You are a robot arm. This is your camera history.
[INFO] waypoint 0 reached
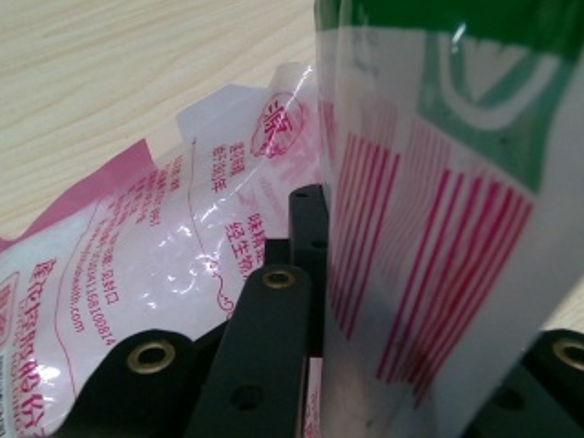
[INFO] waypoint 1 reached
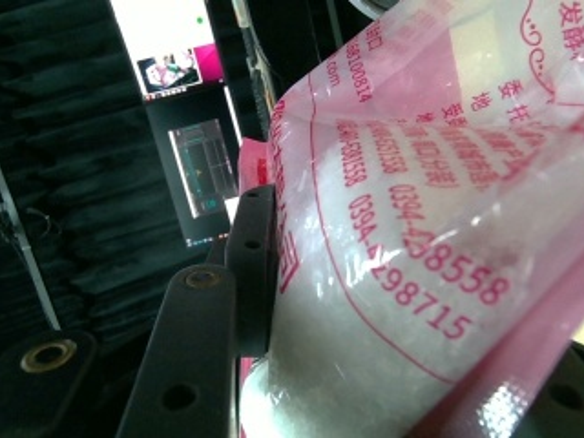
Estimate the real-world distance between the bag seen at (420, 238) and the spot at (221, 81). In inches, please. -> 83.6 inches
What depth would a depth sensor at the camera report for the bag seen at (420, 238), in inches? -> 2.6 inches
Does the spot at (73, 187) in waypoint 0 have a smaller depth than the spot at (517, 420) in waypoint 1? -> no
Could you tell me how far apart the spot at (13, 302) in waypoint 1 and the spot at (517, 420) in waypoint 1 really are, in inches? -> 127.1 inches
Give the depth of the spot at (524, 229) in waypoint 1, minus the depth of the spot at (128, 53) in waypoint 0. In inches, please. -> -6.4 inches
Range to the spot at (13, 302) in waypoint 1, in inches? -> 103.4 inches
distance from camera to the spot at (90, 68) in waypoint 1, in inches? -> 94.4 inches
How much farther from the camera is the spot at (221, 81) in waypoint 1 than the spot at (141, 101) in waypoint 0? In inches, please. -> 71.8 inches
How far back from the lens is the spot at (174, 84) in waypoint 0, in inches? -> 8.3 inches
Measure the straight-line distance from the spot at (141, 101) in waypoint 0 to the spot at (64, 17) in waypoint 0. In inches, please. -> 3.4 inches
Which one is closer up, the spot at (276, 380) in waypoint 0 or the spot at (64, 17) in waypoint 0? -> the spot at (276, 380) in waypoint 0
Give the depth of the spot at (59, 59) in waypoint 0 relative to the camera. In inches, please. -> 8.6 inches
